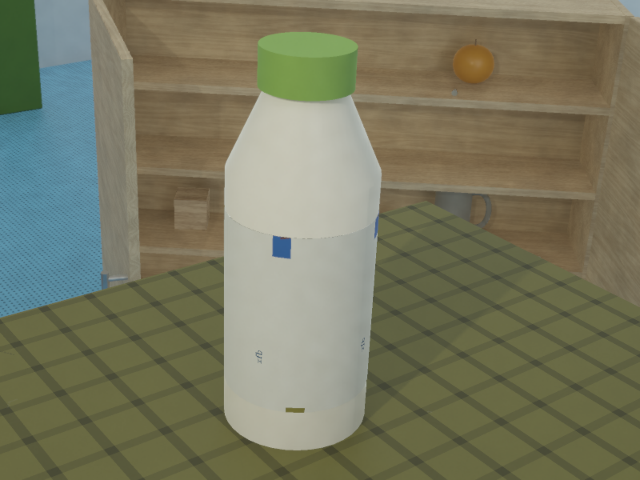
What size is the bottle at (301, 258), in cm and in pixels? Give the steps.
Real size: about 13.5 cm
Opposite edges: (297, 450), (306, 32)
Apparent size = sqrt((306 - 297)^2 + (450 - 32)^2) = 418 px
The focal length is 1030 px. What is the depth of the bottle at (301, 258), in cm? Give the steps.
Distance from the camera = focal length * real size / apparent size = 1030 * 13.5 / 418 = 33.3 cm
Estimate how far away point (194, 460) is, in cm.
33.4
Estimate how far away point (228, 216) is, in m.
0.32
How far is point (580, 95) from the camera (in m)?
1.69
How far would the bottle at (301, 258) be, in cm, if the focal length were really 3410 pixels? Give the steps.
Distance from the camera = focal length * real size / apparent size = 3410 * 13.5 / 418 = 110.1 cm
